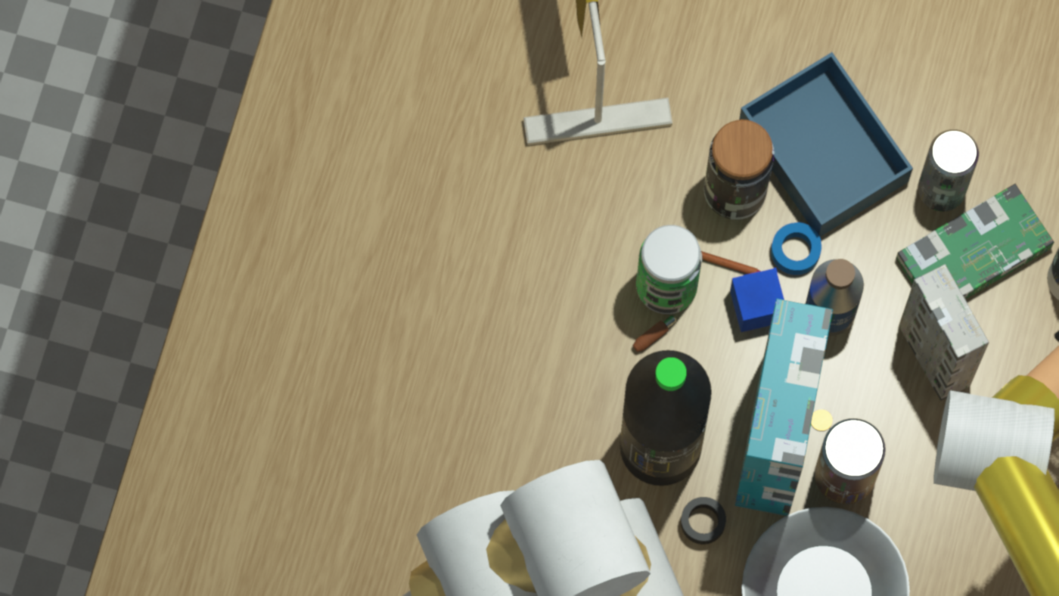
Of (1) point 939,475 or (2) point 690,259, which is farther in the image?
(2) point 690,259

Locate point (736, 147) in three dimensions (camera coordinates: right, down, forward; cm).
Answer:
(21.8, -15.8, 417.7)

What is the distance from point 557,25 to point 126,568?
30.04 inches

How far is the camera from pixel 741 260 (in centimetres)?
430.3

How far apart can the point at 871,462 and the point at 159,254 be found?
4.169 ft

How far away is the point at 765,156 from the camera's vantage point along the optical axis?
4.175 m

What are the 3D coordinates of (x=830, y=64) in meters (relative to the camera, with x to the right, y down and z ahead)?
(0.329, -0.255, 4.339)

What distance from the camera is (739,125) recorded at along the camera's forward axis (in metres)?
4.184

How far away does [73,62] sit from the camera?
512.7 cm

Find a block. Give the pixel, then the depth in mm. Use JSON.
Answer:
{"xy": [756, 298], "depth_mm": 4241}

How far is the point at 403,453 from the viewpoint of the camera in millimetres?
4245

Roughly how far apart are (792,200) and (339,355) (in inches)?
20.52

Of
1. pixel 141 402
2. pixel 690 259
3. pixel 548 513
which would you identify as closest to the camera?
pixel 548 513

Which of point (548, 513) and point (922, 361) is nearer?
point (548, 513)

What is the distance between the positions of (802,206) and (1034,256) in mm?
255

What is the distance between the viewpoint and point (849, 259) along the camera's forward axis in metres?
4.304

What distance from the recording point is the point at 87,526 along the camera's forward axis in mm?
4961

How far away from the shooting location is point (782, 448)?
4.009 m
